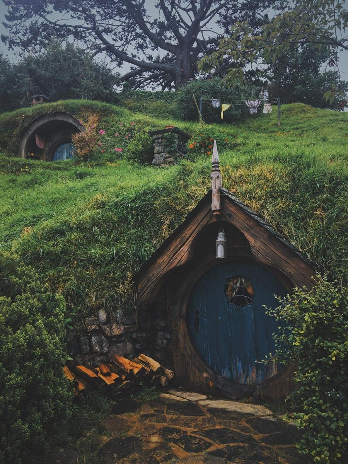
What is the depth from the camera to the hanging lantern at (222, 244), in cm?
419.9
